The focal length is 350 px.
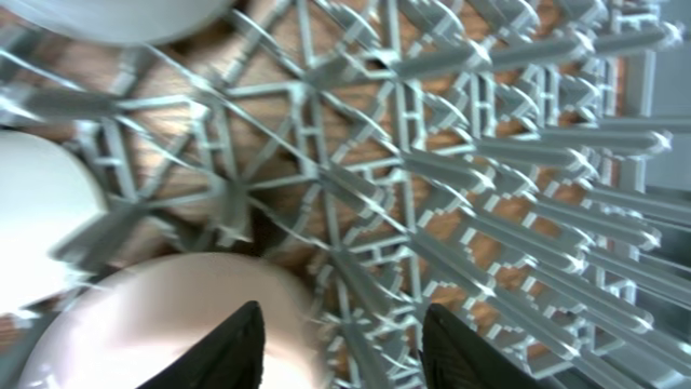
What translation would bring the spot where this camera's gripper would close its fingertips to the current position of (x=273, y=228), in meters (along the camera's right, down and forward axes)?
(-0.041, -0.014, 0.114)

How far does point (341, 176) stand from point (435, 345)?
13.2 cm

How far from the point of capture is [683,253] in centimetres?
26.3

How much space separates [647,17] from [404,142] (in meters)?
0.190

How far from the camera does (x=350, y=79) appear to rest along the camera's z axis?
0.200 meters

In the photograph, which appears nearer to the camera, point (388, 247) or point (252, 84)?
point (252, 84)

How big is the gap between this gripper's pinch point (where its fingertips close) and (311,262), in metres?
0.128

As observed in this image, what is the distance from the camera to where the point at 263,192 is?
202 millimetres

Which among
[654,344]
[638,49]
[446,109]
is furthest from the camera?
[654,344]

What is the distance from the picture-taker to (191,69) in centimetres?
17.9

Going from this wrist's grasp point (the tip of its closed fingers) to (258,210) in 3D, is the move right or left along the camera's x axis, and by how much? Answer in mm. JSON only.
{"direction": "left", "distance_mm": 48}

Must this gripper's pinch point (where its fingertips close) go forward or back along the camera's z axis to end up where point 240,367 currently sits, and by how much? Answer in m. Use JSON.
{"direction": "back", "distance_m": 0.018}

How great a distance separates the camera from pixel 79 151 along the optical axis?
0.566ft

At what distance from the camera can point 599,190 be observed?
261 mm

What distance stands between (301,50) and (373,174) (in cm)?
8.3

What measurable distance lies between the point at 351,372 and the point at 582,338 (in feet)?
0.693

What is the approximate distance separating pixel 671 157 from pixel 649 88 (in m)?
0.050

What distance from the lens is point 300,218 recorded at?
0.678 ft

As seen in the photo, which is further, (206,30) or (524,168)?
(524,168)

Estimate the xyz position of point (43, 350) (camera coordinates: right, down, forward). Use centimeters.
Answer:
(-15.5, 8.2, 18.0)

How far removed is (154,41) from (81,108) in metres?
0.043

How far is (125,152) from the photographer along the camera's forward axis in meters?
0.180

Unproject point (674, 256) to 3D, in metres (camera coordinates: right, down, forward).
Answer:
(0.256, 0.049, 0.268)

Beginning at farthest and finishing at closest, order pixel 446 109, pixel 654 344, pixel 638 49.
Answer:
pixel 654 344 → pixel 446 109 → pixel 638 49

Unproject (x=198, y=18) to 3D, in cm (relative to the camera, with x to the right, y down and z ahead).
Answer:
(-5.8, -7.0, 14.0)

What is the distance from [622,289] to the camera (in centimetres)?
29.8

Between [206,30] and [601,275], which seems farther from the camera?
[601,275]
